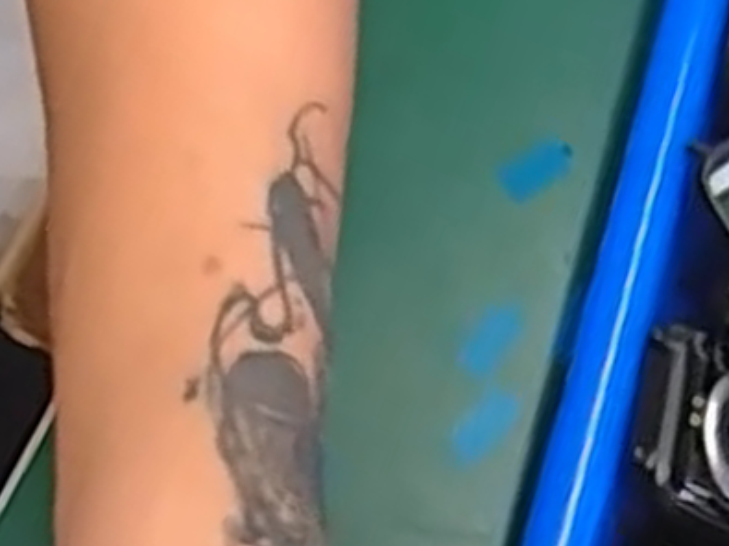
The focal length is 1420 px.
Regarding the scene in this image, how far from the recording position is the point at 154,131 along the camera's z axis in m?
0.23

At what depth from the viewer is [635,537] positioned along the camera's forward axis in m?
0.26

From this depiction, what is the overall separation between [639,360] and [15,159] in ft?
2.45

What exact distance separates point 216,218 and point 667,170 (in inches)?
3.96

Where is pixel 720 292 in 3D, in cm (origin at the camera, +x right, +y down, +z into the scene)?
(6.7, 0.3, 27.0)

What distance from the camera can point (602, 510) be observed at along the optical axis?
0.26m

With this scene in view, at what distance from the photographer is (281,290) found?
0.22 m

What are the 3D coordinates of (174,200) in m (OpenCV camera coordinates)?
(-0.030, -0.012, 0.226)

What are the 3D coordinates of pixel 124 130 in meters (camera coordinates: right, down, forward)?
(-0.041, -0.024, 0.240)

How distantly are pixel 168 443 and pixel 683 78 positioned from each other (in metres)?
0.15

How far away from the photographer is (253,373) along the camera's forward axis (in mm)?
208

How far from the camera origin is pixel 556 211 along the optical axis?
1.010 ft

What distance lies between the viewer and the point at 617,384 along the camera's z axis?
0.27 meters

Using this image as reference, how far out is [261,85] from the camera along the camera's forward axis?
24.4 cm

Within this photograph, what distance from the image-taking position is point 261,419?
0.670 feet
